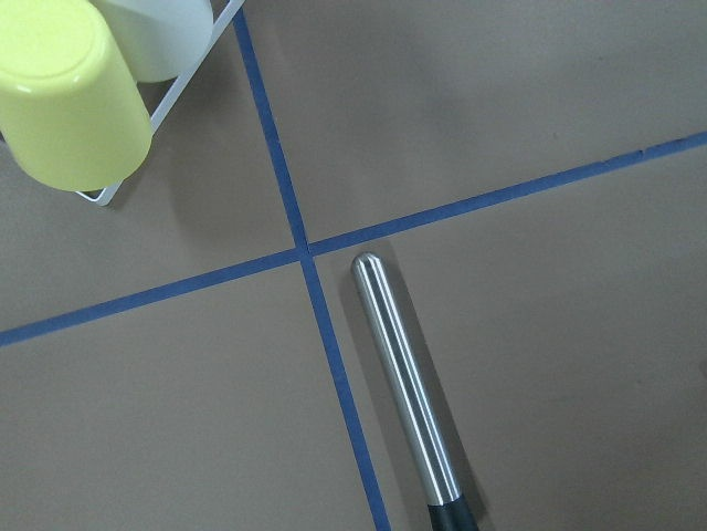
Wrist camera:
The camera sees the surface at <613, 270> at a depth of 14.9 inches.
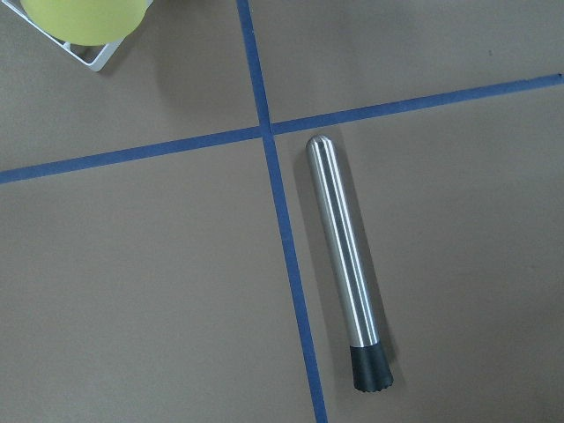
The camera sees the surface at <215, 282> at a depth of 13.5 inches.
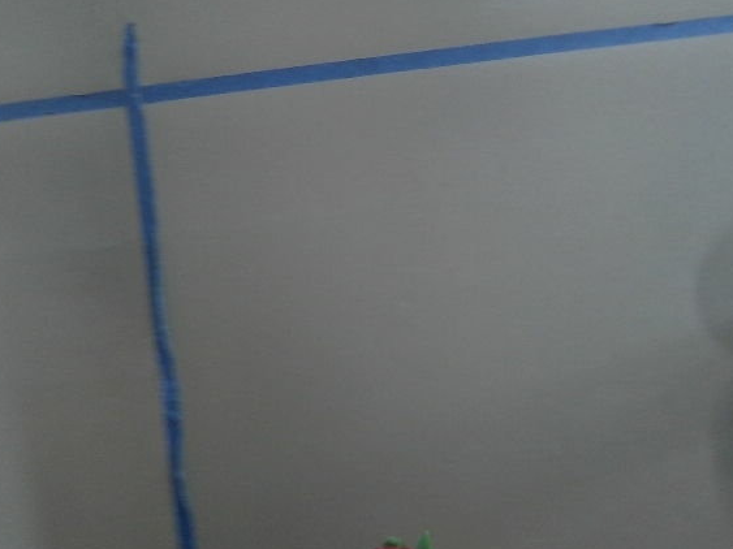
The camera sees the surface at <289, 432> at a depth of 13.6 inches.
